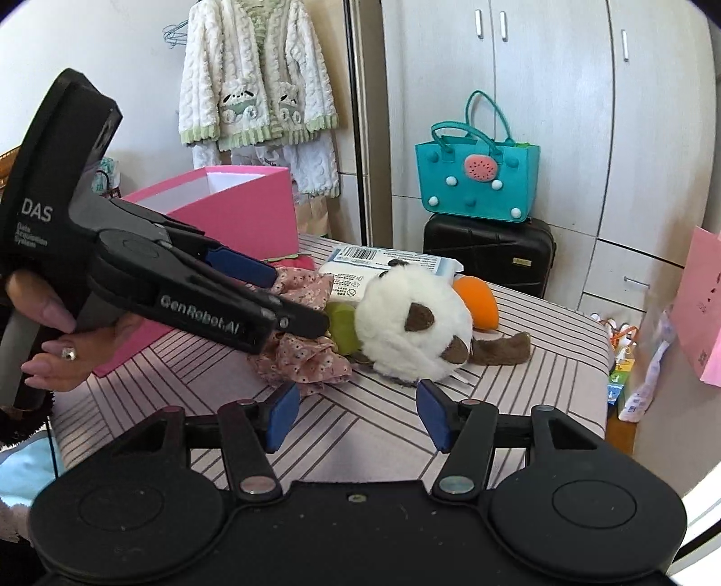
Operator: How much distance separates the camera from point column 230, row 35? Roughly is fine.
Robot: About 0.72 metres
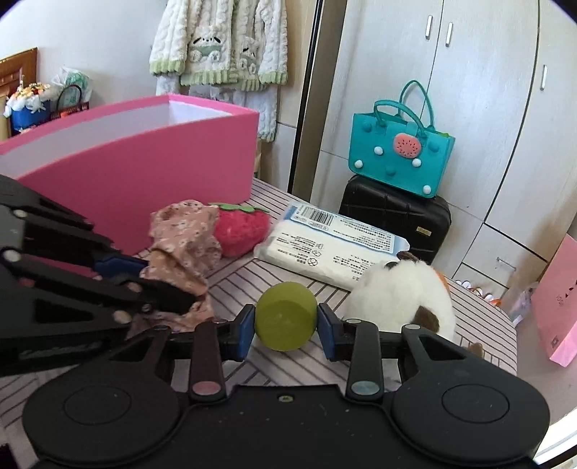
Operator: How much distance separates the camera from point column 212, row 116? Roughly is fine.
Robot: About 0.29 metres
